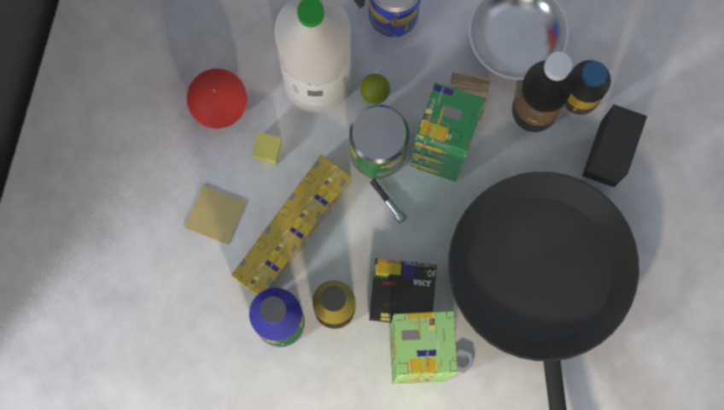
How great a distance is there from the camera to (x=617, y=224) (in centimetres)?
186.5

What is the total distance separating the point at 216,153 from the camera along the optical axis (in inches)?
75.26

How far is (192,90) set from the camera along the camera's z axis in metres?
1.863

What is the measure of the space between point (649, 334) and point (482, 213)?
26.1 centimetres

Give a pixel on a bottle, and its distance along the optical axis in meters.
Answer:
(314,53), 1.673 meters

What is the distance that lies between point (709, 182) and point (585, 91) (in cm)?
21.9

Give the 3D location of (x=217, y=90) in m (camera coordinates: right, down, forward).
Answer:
(-0.182, -0.143, 1.852)

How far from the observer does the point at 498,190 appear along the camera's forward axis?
1.870 metres

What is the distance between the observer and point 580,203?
74.35 inches

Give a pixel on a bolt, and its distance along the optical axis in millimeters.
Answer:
(388, 202), 1890 millimeters

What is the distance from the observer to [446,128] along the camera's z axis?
1.716 metres

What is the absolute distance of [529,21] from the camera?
1939 millimetres

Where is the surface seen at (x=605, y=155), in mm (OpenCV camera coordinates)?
(300, -60, 1812)

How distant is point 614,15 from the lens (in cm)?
194.5

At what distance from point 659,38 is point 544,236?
1.006 ft

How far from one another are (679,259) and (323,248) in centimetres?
45.7
